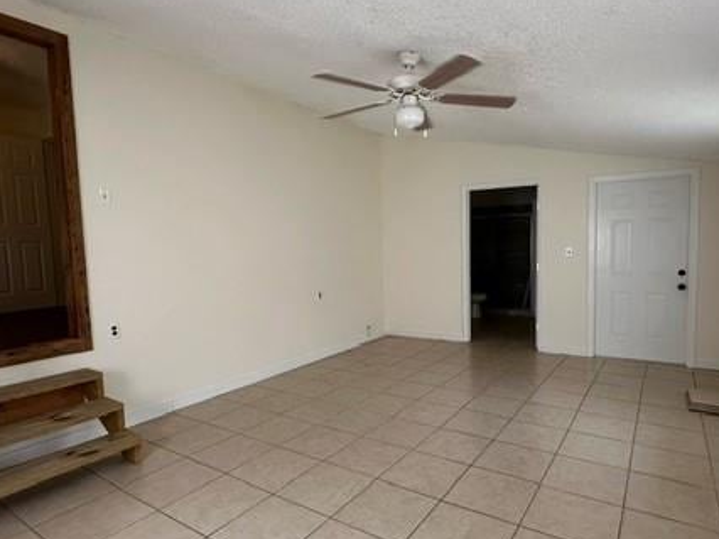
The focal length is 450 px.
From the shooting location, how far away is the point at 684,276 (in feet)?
14.4

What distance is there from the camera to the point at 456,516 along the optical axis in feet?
7.14

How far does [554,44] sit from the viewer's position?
2.04 metres

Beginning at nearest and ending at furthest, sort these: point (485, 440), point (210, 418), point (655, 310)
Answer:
1. point (485, 440)
2. point (210, 418)
3. point (655, 310)

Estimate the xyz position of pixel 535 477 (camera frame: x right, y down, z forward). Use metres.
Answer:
(1.01, 1.18, 2.48)

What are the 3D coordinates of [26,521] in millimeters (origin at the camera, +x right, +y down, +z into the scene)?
(-1628, 1243, 2348)

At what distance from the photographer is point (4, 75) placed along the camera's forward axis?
14.9ft

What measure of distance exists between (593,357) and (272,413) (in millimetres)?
3518

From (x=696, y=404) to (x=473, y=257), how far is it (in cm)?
507

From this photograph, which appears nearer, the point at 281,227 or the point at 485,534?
the point at 485,534

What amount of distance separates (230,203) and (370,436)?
7.83ft

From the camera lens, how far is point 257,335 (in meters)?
4.48

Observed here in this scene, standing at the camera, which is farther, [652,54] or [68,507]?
[68,507]

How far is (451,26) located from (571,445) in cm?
257

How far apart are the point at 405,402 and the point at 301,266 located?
1.93 m

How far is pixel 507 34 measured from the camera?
202cm

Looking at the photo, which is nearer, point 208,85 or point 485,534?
point 485,534

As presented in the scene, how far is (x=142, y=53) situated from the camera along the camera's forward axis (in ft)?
11.6

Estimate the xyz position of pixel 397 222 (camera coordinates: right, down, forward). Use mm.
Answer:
(543, -634, 6141)

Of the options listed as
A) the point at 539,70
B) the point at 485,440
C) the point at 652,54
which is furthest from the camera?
the point at 485,440

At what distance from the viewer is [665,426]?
3048mm

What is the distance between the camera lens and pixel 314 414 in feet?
11.7

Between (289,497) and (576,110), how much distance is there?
3022mm
